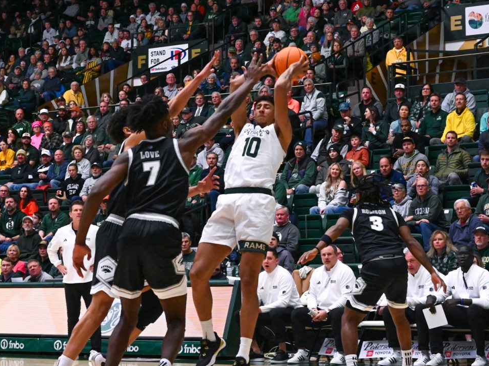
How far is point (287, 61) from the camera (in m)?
7.758
